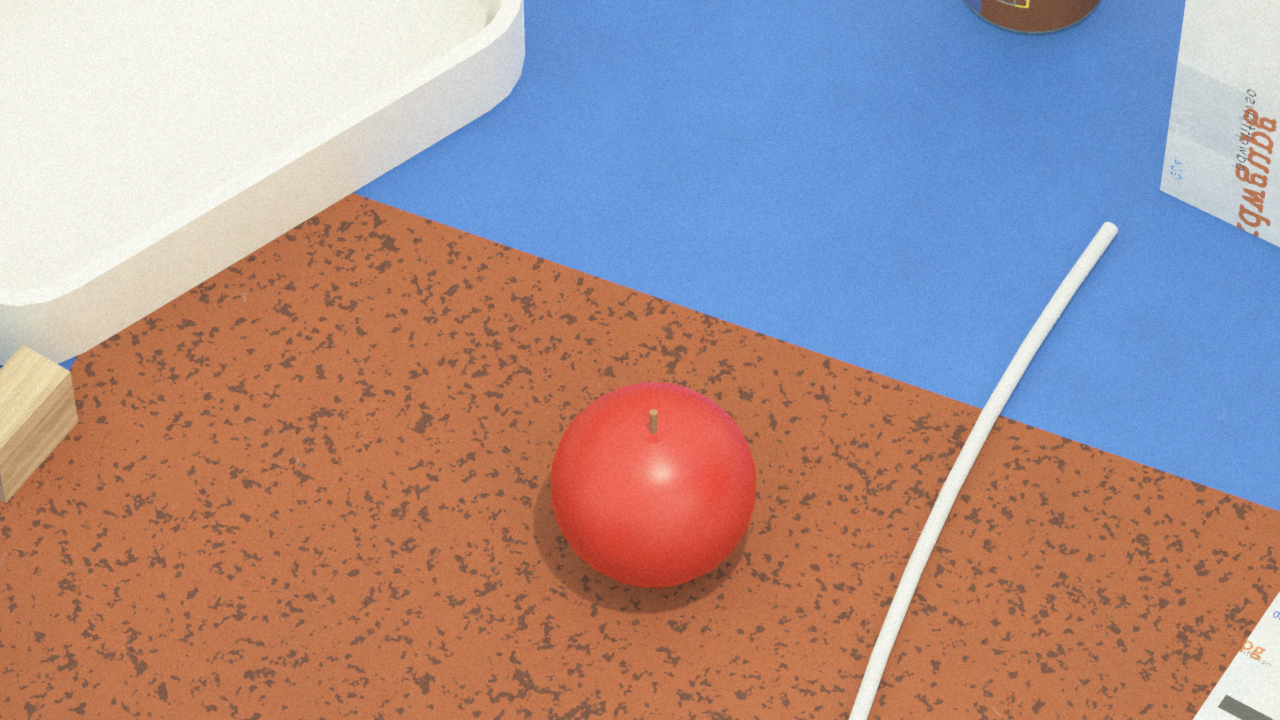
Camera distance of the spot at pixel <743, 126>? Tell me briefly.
Close to 1.7m.
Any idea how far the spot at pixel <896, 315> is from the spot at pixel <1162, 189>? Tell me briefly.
Looks like 0.1m.
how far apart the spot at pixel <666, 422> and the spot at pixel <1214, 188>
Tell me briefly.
~0.2m
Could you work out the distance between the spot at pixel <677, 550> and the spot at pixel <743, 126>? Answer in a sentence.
My estimate is 0.2m.
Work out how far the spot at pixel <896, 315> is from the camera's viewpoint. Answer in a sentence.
It's 1.7m away.
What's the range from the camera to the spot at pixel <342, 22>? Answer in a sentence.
That's 1.7m.
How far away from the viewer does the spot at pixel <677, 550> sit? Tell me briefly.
Estimated at 1.6m.
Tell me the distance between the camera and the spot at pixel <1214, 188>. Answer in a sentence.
Its depth is about 1.7m.
